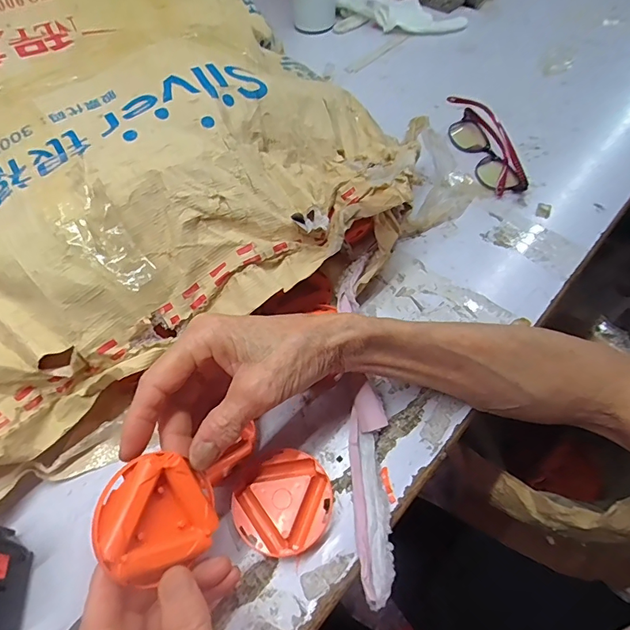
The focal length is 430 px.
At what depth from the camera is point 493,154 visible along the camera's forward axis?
0.480 meters

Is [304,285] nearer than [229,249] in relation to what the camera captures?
No

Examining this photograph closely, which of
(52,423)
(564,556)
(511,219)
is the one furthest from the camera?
(564,556)

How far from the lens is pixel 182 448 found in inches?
9.94

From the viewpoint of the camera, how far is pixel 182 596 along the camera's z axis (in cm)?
21.4

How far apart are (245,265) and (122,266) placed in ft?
0.261

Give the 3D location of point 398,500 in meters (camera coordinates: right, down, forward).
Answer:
(0.056, 0.124, 0.289)

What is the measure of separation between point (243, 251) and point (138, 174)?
3.35 inches

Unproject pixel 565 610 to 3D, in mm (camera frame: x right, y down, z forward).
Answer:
(269, 316, 463)

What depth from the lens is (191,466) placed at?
242 millimetres

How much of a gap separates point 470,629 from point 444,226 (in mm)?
442

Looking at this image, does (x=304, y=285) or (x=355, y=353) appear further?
(x=304, y=285)

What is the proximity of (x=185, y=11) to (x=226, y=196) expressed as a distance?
12.36 inches

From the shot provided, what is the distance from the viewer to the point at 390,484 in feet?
0.966

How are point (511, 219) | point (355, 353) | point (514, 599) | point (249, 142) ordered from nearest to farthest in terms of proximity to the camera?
1. point (355, 353)
2. point (249, 142)
3. point (511, 219)
4. point (514, 599)

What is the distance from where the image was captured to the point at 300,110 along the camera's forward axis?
1.217ft

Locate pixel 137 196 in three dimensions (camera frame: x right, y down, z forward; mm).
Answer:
(-118, -80, 289)

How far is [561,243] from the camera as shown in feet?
1.329

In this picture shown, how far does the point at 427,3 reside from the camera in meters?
0.718

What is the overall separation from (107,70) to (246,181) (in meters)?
0.153

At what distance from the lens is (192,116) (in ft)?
1.031

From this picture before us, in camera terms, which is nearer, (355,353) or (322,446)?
(355,353)

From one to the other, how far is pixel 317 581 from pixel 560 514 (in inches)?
13.95
